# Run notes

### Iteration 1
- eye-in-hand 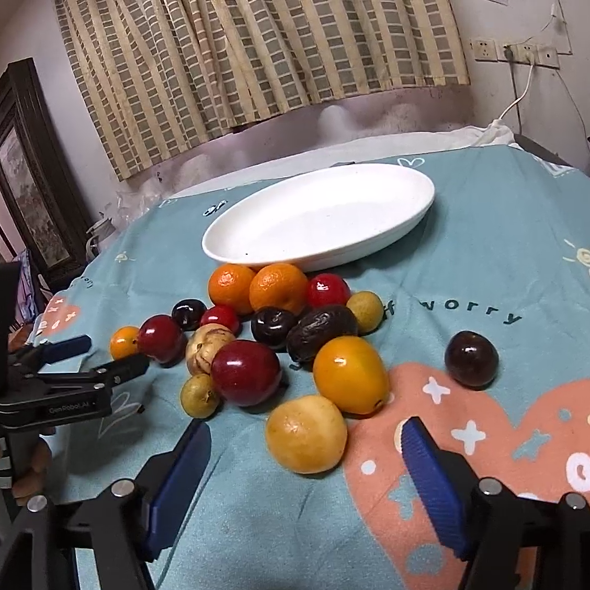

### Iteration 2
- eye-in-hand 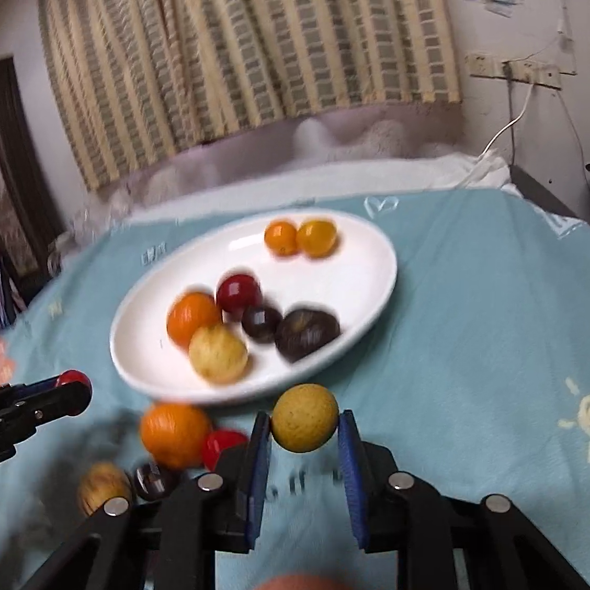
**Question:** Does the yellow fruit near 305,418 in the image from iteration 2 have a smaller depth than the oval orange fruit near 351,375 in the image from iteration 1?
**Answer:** yep

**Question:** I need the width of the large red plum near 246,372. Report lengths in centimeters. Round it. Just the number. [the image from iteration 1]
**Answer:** 4

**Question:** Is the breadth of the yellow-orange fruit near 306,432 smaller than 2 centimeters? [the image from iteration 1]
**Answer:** nope

